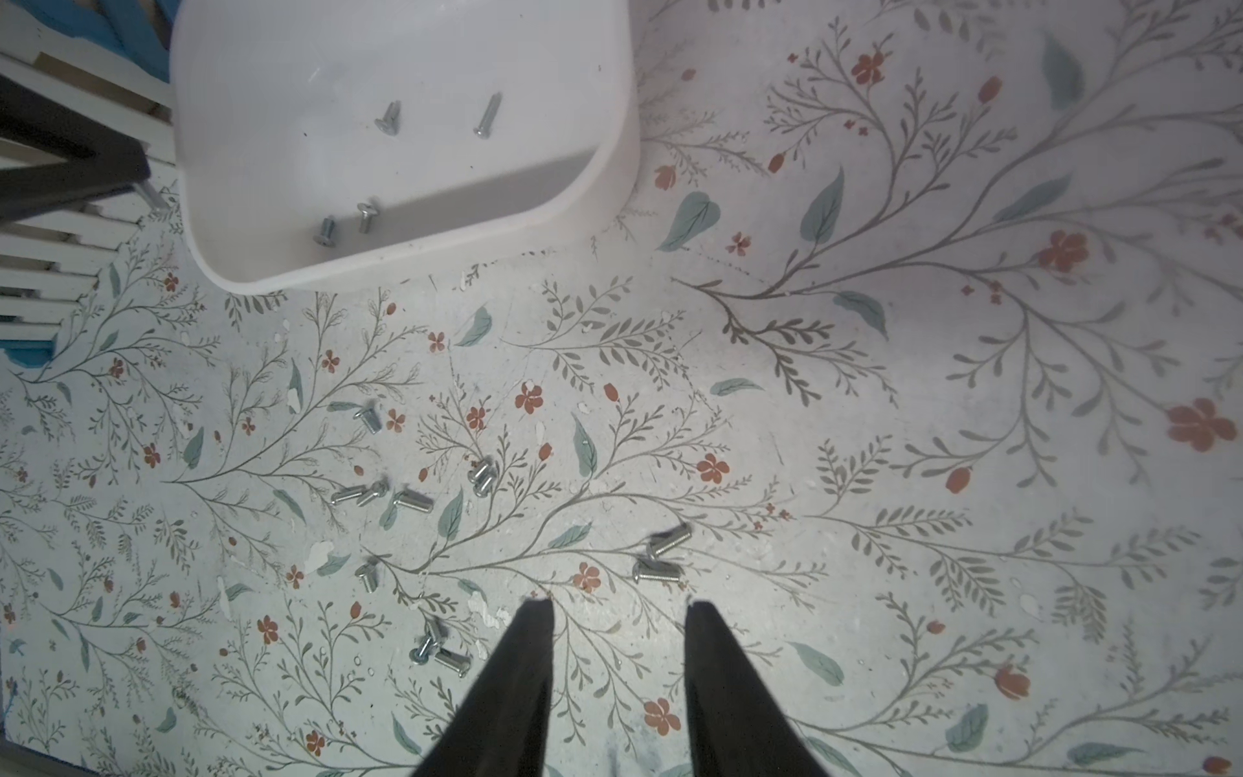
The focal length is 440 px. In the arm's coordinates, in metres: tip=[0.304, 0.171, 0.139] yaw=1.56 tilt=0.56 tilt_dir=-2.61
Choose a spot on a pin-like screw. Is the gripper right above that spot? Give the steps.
Pin-like screw: at (649, 570)
Going straight down, the gripper lands at: (698, 492)
Gap right in the picture ~ -0.025 m
Gap up in the picture ~ -0.039 m
Picture right, in the arm's axes = (cos(yaw), sin(yaw)) = (cos(1.56), sin(1.56)) = (0.011, 1.000)
Picture up, in the arm's axes = (-sin(yaw), cos(yaw)) = (-1.000, 0.011)
Move = gap right * picture right + gap up * picture up = -0.025 * (0.011, 1.000) + (-0.039) * (-1.000, 0.011) = (0.039, -0.025) m
New position = tip + move = (0.304, 0.171) + (0.039, -0.025) = (0.343, 0.146) m
Length of the move = sqrt(0.039**2 + (-0.025)**2) = 0.046 m
Lined up (within 0.02 m)? 0.046 >= 0.02, so no
